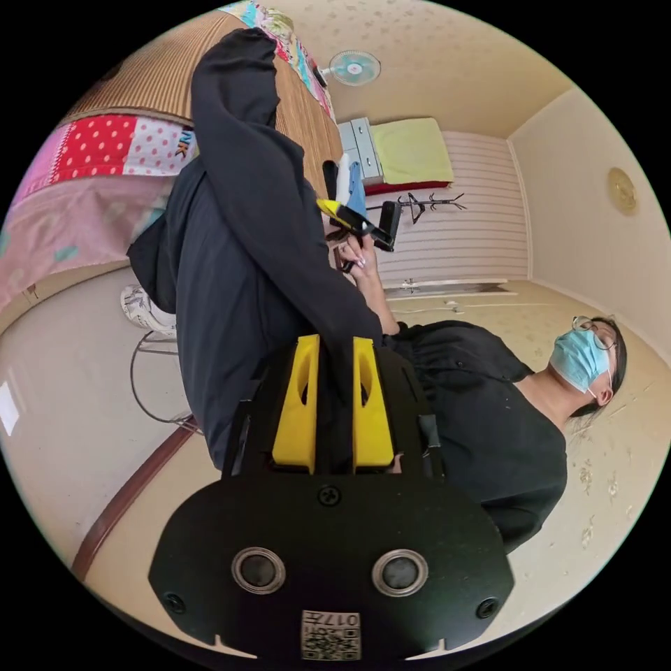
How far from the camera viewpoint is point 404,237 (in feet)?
8.206

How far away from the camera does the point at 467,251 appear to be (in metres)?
2.318

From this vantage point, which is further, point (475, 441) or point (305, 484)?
point (475, 441)

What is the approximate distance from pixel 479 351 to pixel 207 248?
510 mm

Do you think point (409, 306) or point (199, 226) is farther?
point (409, 306)

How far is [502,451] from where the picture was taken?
196 mm

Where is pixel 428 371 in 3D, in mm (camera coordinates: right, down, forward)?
(159, 52, 327)

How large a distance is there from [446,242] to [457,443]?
2974 millimetres

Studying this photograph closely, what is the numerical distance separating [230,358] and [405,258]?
293.4 cm

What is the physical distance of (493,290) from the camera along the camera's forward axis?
1.837 meters

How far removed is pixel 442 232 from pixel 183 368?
3111mm

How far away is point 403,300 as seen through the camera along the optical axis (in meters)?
1.982

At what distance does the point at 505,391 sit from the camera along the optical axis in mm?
263

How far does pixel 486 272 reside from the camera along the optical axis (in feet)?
7.746

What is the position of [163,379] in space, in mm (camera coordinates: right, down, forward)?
(-805, 170, 678)

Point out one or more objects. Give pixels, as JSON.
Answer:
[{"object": "pants", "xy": [238, 231]}, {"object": "small fan", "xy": [354, 68]}, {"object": "mat", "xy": [150, 77]}, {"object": "drawer cabinet", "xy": [360, 143]}]

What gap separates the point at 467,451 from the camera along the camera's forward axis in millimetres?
214

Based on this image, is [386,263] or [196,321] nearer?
[196,321]
